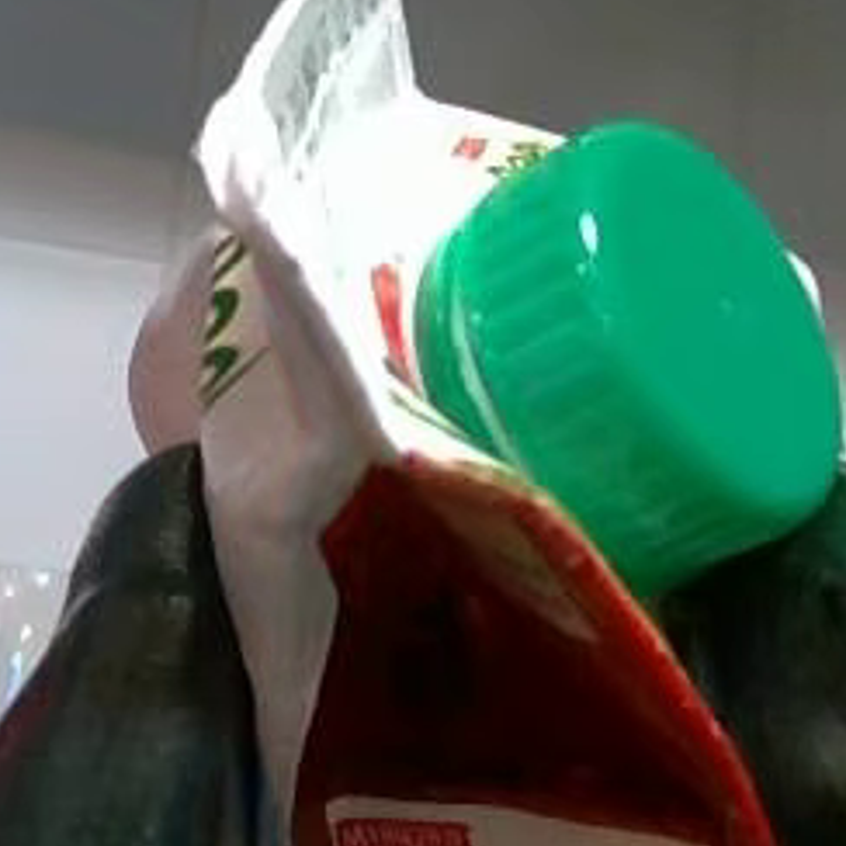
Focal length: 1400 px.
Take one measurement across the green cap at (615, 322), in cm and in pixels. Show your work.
Real size ≈ 2.5 cm
Endpoints: (488, 195), (809, 516)
Apparent size = √((809 - 488)² + (516 - 195)²) = 454 px
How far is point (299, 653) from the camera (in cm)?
7.3
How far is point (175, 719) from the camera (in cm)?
6.6
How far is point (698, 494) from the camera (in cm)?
7.2
